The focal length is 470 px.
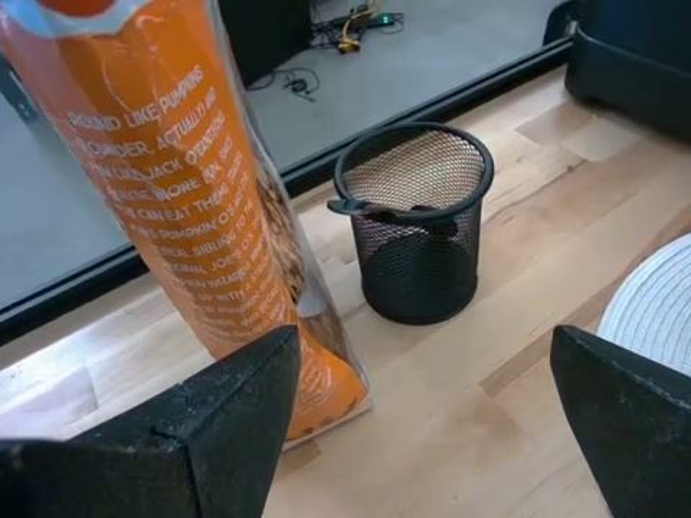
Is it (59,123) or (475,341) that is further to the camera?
(475,341)

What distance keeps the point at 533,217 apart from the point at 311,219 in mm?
179

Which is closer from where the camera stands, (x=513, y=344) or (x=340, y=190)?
(x=340, y=190)

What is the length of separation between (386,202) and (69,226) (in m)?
1.83

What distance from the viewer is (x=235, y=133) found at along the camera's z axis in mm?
120

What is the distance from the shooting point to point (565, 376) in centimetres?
9.5

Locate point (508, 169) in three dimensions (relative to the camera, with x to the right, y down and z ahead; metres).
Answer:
(0.144, -0.079, 0.398)

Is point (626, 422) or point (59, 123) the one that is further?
point (59, 123)

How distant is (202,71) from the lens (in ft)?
0.34

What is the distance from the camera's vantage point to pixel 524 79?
488 mm

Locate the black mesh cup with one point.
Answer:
(413, 217)

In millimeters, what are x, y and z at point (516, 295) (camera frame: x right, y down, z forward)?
(116, 25, 308)

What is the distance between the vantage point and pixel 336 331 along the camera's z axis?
9.66 inches

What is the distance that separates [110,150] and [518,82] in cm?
48.2

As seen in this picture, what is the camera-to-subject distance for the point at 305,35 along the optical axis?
103.48 inches

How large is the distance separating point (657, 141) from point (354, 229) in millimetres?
309

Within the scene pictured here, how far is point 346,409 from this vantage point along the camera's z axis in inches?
9.31

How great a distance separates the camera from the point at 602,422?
81mm

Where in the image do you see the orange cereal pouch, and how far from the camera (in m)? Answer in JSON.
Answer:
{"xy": [177, 202], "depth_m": 0.109}
